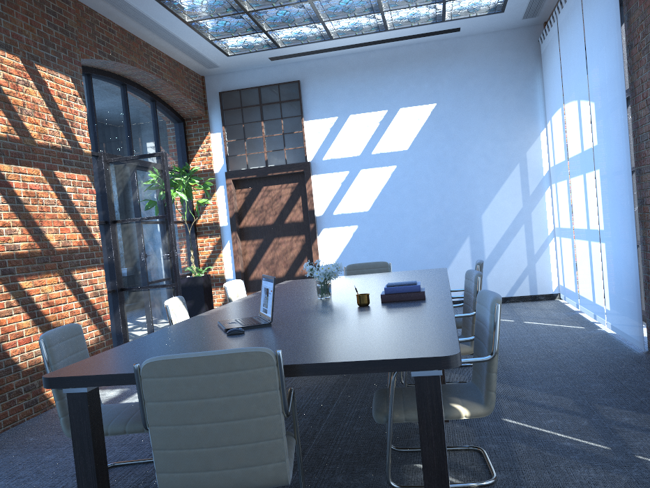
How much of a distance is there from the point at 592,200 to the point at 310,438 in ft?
14.5

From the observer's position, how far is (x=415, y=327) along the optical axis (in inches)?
119

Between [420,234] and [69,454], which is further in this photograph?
[420,234]

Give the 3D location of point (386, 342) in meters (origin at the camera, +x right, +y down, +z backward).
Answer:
(0.27, 0.43, -2.72)

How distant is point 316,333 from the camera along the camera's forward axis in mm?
3143

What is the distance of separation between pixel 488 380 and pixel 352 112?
7141 mm

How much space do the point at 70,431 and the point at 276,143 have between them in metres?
7.04

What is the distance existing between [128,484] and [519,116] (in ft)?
25.1

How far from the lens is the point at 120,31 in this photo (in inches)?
292

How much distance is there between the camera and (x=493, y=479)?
3036 millimetres

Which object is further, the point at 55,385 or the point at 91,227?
the point at 91,227

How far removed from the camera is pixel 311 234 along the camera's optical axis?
970 centimetres

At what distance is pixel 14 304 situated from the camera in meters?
5.06

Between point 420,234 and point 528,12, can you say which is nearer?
point 528,12

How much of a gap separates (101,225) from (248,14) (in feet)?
10.1

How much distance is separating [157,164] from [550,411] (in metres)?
5.27

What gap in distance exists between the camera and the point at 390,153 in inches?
375

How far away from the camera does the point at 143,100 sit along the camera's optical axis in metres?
8.83

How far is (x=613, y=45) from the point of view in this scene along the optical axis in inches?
219

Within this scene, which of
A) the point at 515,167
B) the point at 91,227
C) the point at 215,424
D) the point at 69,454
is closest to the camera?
the point at 215,424

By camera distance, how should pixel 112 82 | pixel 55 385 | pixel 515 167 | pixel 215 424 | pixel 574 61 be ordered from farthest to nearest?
pixel 515 167, pixel 112 82, pixel 574 61, pixel 55 385, pixel 215 424

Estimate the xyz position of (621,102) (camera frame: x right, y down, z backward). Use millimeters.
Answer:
(2579, -1226, -5463)

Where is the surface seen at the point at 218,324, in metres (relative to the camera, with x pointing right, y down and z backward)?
(-0.65, 0.49, -3.77)
